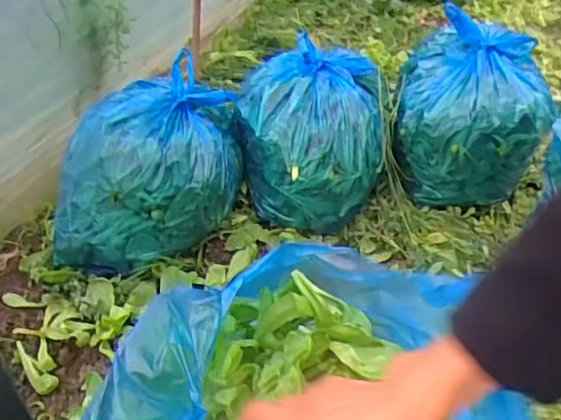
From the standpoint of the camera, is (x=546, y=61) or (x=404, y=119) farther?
(x=546, y=61)

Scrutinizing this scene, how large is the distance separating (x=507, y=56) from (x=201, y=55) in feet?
3.211

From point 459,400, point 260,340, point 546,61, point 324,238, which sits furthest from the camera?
point 546,61

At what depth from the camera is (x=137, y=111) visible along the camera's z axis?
1.005 metres

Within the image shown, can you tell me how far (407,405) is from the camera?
0.337 meters

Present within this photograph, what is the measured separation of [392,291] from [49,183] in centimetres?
95.3

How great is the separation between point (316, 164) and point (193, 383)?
63.0cm

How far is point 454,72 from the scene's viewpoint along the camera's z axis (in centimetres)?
114.0

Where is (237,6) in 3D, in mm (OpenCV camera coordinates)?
(-161, -766, 2074)

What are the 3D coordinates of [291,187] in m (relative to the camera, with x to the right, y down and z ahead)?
(0.022, -0.045, 1.090)

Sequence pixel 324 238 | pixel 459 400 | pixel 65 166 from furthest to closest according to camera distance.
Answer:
pixel 324 238 > pixel 65 166 > pixel 459 400

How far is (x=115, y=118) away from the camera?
1.000 m

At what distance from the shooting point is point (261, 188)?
1143 millimetres

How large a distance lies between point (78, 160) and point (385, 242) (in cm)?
62.0

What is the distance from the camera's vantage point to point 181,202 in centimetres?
99.4

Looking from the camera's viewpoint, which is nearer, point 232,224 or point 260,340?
point 260,340

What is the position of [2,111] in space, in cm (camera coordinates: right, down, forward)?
(-58.2, -20.7, 115.1)

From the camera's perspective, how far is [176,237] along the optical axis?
1025mm

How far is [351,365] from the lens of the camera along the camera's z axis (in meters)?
0.553

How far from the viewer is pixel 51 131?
4.100 feet

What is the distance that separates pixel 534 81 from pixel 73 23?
3.175ft

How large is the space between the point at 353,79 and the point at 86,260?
0.642m

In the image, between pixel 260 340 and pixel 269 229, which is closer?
pixel 260 340
